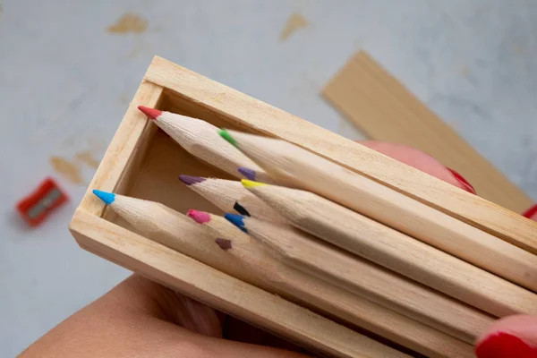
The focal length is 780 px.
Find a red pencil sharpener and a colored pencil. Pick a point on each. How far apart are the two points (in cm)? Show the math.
Red pencil sharpener: pixel (41, 202), depth ≈ 35.4 cm
Colored pencil: pixel (367, 278), depth ≈ 20.8 cm
Difference across the image ≈ 13.0 cm
Depth difference = 35.4 − 20.8 = 14.6 cm
Total distance = √(difference across the image² + depth difference²) = √(13.0² + 14.6²) = 19.5 cm
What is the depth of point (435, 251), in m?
0.208
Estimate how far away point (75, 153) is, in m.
0.364
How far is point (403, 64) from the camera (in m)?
0.388
